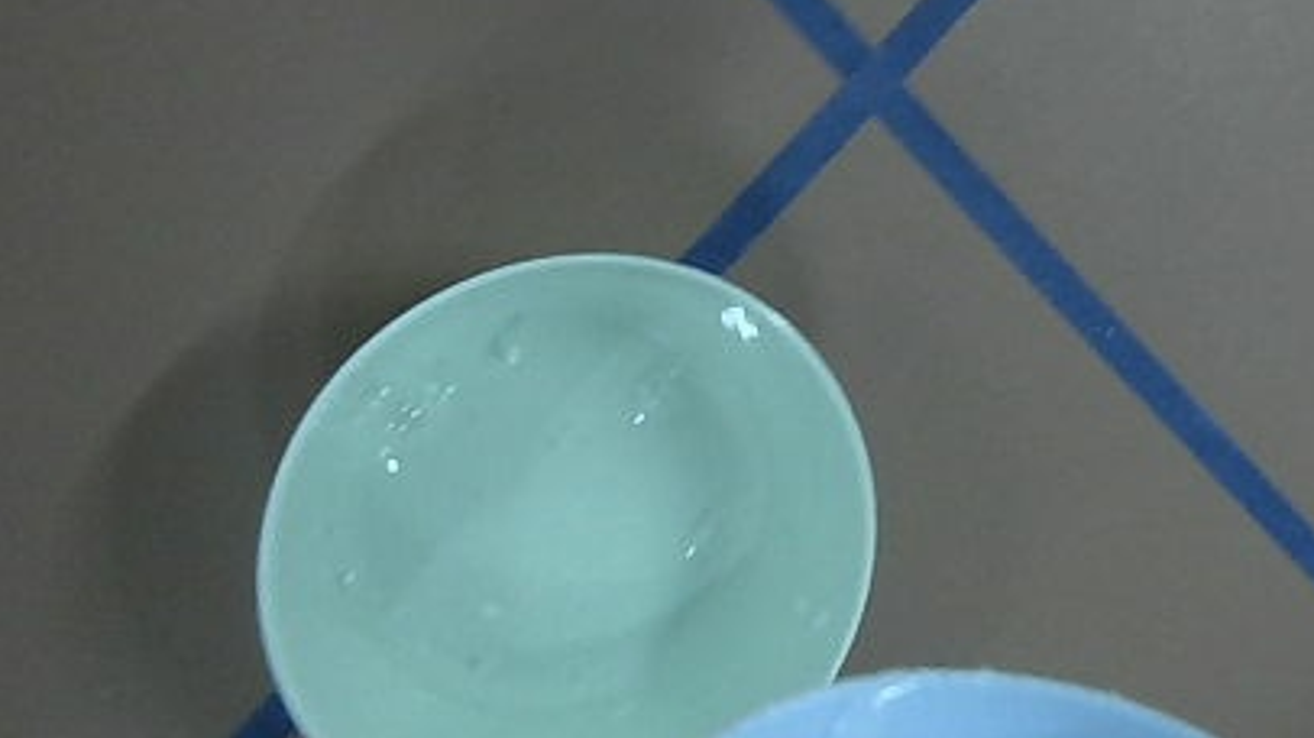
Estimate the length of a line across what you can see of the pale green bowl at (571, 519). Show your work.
Real size ≈ 12.1 cm
Edges: (299, 725), (817, 352)
Apparent size = sqrt((817 - 299)^2 + (725 - 352)^2) = 638 px
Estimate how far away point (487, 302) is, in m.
0.290
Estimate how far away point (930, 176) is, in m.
0.349
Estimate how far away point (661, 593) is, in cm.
34.1
